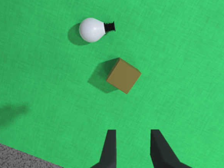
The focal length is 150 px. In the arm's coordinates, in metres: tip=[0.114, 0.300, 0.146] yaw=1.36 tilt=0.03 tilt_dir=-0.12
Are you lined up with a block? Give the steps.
Block: at (123, 76)
Spot straight below the gripper: (123, 81)
Error right in the picture ≈ 0.000 m
Error up in the picture ≈ 0.009 m
Picture right, in the arm's axes = (cos(yaw), sin(yaw)) = (cos(1.36), sin(1.36)) = (0.209, 0.978)
Picture up, in the arm's axes = (-sin(yaw), cos(yaw)) = (-0.978, 0.209)
Move = error right × picture right + error up × picture up = 0.000 × (0.209, 0.978) + 0.009 × (-0.978, 0.209) = (-0.009, 0.002) m
New position = tip + move = (0.114, 0.300) + (-0.009, 0.002) = (0.105, 0.302) m
Length of the move = √((-0.009)² + 0.002²) = 0.009 m
Lined up (within 0.02 m)? 0.009 < 0.02, so yes
